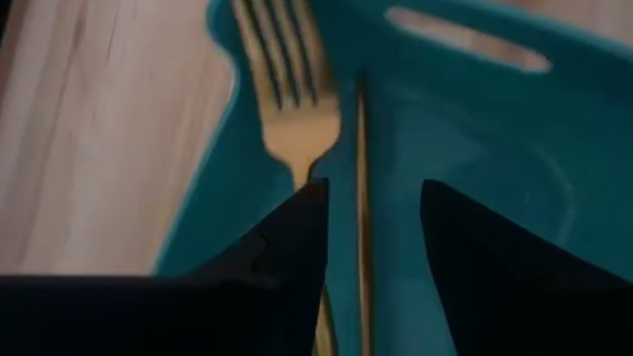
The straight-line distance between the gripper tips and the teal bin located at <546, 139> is 3.4 in.
